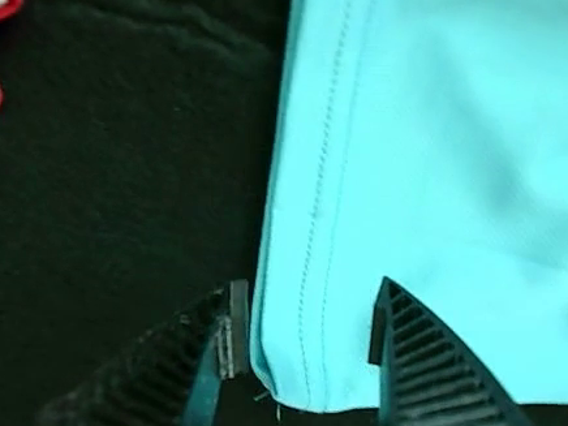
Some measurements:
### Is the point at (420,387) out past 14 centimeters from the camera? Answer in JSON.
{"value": false}

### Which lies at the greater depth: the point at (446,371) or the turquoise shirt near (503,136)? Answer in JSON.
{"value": "turquoise shirt near (503,136)"}

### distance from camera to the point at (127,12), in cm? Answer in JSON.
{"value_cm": 16.1}

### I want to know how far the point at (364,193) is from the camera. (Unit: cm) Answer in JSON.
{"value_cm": 15.4}

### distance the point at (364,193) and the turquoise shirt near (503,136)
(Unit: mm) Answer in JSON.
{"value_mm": 40}

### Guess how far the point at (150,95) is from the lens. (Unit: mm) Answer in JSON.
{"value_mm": 166}

